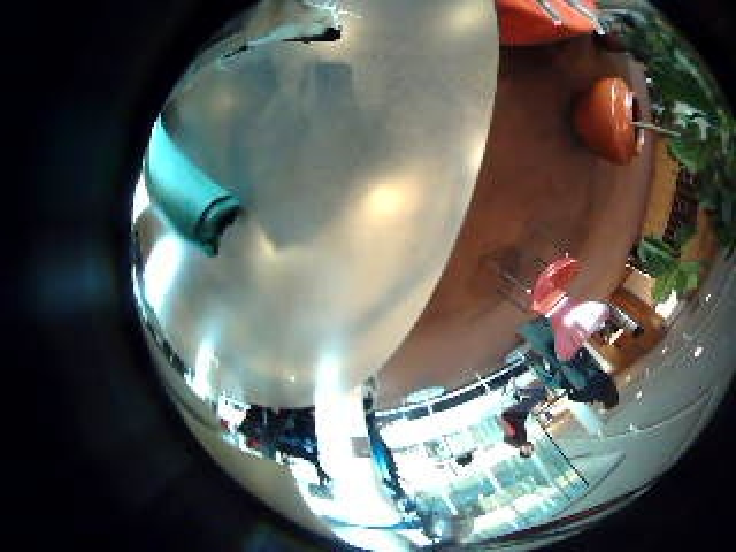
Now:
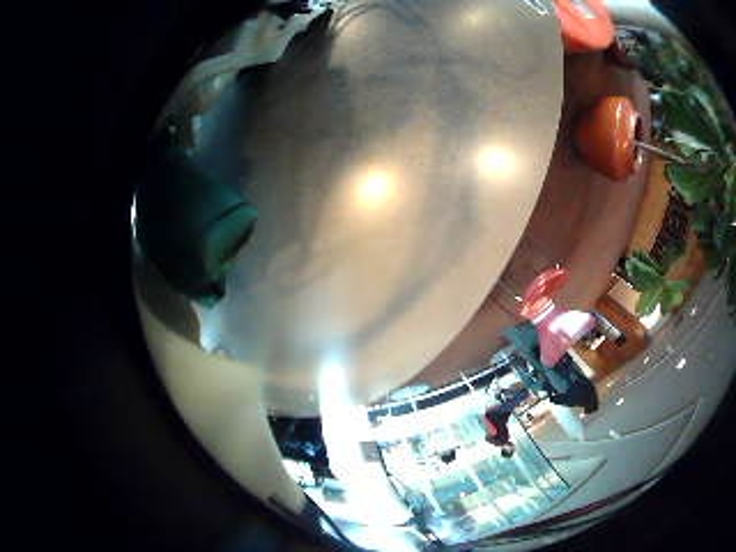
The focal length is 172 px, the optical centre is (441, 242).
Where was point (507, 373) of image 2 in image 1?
[523, 372]
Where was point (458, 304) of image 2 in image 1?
[410, 260]
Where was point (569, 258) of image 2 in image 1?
[579, 249]
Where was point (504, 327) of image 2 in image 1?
[519, 325]
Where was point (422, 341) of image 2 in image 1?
[379, 308]
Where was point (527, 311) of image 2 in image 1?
[540, 305]
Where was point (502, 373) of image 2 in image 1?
[518, 373]
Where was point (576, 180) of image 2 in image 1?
[579, 167]
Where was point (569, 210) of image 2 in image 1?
[575, 198]
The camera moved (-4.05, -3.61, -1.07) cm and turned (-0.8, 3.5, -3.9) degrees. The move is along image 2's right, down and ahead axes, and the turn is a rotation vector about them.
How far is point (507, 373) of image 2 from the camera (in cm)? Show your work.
Match in image 1: (523, 372)
Lens distortion: too large to triangulate
Depth by eye ≈ 262.4 cm
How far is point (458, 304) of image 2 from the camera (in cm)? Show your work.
Match in image 1: (410, 260)
Lens distortion: small
Without the rotation = (410, 260) rotated by (0.8, -3.5, 3.9) degrees = (398, 255)
Disparity in x = 398 − 458 = -60 px
Pixels from centre = 398 − 441 = -43 px
Depth = (focal length × move right − pixels from centre × move ahead) ÷ disparity = (172 × (-4.05) − (-43) × (-1.07)) ÷ (-60) = (-696.6 − 46.01) ÷ (-60) = -742.61 ÷ (-60) = 12.4 cm
